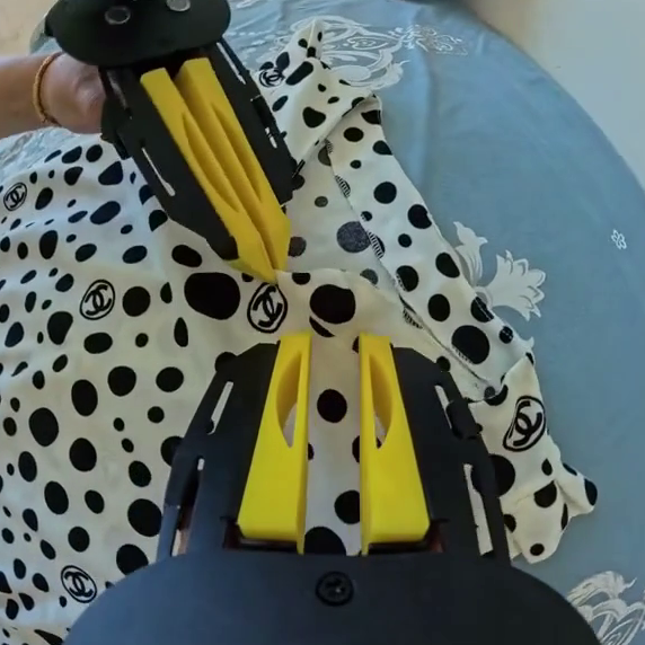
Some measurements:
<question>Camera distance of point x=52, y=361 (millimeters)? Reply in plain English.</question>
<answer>The depth is 220 millimeters.</answer>
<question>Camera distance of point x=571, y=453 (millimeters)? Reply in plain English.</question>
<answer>The depth is 206 millimeters.</answer>
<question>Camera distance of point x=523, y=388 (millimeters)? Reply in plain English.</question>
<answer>The depth is 204 millimeters.</answer>
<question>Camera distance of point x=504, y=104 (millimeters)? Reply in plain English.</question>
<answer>The depth is 331 millimeters.</answer>
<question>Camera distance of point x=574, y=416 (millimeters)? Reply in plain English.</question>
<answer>The depth is 216 millimeters.</answer>
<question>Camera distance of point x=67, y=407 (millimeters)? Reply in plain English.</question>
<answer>The depth is 210 millimeters.</answer>
